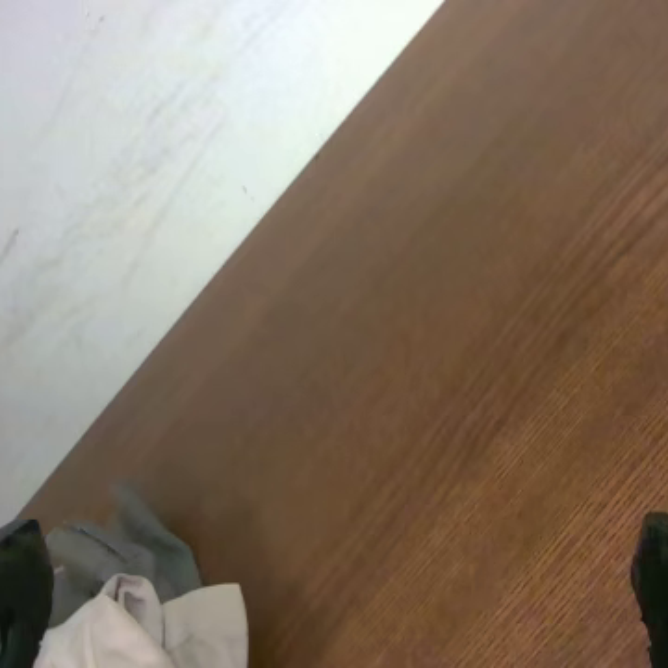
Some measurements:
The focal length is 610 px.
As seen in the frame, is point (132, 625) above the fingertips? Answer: no
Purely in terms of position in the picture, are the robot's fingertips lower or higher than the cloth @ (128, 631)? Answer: higher
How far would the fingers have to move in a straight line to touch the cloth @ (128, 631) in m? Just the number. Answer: 0.225
